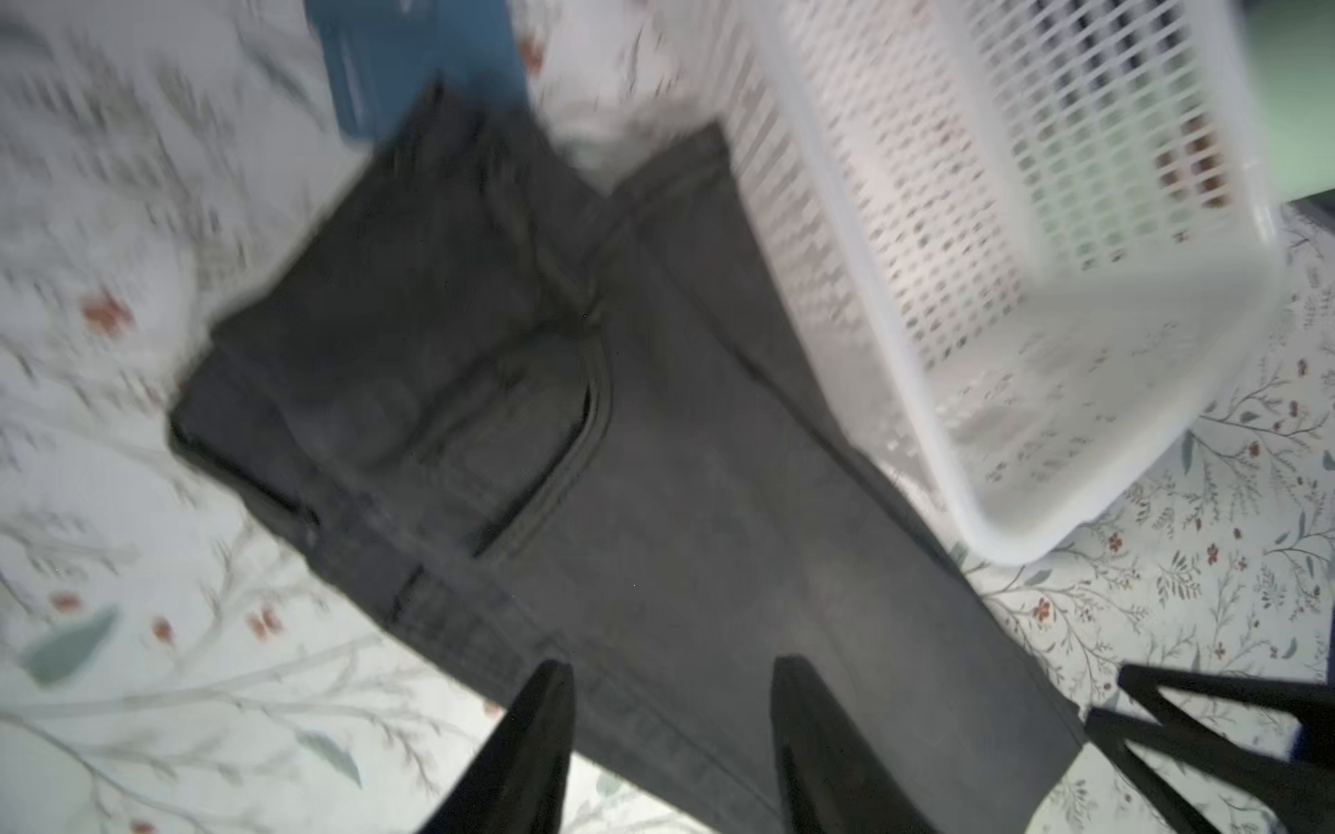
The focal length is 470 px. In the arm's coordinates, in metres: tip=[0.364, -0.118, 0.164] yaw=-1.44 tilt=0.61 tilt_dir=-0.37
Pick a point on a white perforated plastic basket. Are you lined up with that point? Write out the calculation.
White perforated plastic basket: at (998, 172)
Spot straight below the gripper: (574, 545)
Offset right in the image ≈ 0.279 m
Offset up in the image ≈ 0.218 m
Image right, in the arm's axes = (cos(yaw), sin(yaw)) = (cos(-1.44), sin(-1.44)) = (0.130, -0.991)
Image up, in the arm's axes = (-sin(yaw), cos(yaw)) = (0.991, 0.130)
Move = offset right × image right + offset up × image up = 0.279 × (0.130, -0.991) + 0.218 × (0.991, 0.130) = (0.252, -0.248) m
Goal = tip + move = (0.364, -0.118) + (0.252, -0.248) = (0.616, -0.366) m
Length of the move = √(0.252² + (-0.248)²) = 0.354 m
Lined up (within 0.02 m)? 0.354 ≥ 0.02, so no
